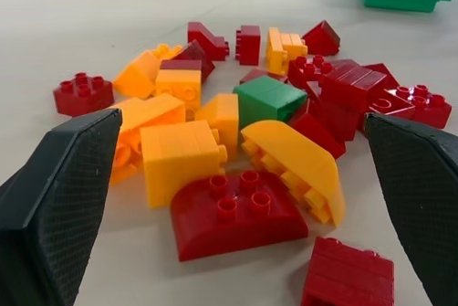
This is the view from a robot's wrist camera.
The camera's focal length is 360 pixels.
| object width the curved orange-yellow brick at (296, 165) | 2.6 centimetres |
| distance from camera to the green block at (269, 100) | 21.2 centimetres |
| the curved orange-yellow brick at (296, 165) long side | 5.8 centimetres |
